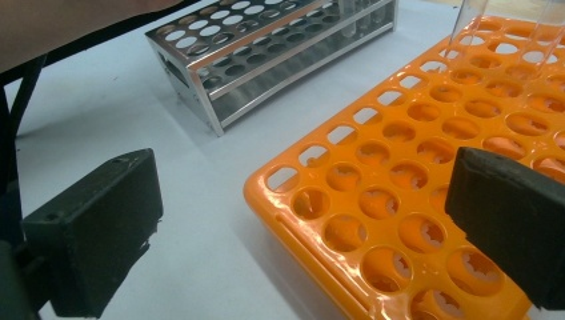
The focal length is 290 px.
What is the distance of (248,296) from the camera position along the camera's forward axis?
0.165 m

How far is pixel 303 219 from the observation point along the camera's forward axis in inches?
5.34

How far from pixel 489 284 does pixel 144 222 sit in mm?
120

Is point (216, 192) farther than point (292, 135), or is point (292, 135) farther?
point (292, 135)

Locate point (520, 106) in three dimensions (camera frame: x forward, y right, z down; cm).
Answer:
(15.9, 13.2, -3.0)

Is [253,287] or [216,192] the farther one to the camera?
[216,192]

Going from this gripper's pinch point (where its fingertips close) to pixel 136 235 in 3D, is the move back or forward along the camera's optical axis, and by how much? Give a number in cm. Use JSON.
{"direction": "back", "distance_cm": 3.7}

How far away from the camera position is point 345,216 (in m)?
0.134

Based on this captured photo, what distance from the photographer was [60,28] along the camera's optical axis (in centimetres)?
23.8

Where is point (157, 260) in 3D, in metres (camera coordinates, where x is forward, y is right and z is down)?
(0.191, -0.082, 0.067)

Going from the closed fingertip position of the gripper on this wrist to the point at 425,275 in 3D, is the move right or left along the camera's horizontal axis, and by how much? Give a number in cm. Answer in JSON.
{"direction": "right", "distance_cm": 4.6}

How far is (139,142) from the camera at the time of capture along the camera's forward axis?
0.282m

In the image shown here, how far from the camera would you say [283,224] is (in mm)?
137

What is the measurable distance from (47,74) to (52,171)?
24.6 cm

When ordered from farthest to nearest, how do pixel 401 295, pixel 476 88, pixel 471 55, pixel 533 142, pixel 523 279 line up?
1. pixel 471 55
2. pixel 476 88
3. pixel 533 142
4. pixel 401 295
5. pixel 523 279

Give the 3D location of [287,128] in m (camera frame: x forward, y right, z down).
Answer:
(0.256, 0.005, -0.027)

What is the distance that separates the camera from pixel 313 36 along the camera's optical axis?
271 millimetres

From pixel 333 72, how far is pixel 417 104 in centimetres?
14.0

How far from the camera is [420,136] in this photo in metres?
0.157

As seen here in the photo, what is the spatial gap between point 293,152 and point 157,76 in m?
0.278

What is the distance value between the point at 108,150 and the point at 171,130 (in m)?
0.063

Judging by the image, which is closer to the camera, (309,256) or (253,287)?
(309,256)

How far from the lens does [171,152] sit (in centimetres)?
26.3

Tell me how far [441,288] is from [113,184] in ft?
0.370

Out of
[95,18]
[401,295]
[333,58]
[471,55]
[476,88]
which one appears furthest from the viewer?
[333,58]

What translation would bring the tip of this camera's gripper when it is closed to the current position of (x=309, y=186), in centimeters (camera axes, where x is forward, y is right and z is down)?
(3.6, 0.5, 0.7)

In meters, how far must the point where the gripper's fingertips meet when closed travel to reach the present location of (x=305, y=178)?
0.041
